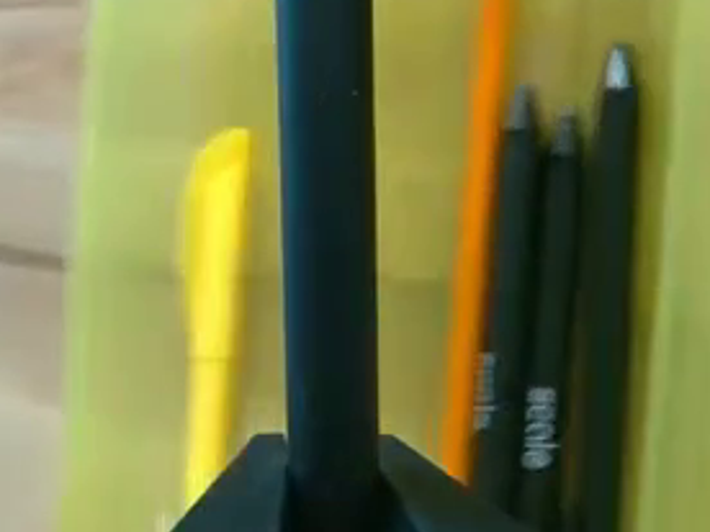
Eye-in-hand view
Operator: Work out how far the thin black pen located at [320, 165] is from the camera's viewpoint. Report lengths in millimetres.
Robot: 87 mm.
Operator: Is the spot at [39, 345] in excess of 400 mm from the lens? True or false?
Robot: False.
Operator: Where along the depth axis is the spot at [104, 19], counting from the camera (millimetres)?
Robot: 215 mm.
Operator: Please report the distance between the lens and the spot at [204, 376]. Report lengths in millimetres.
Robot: 224 mm.
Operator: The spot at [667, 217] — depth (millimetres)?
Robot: 190 mm.
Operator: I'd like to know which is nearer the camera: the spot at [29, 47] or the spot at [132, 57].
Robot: The spot at [132, 57].
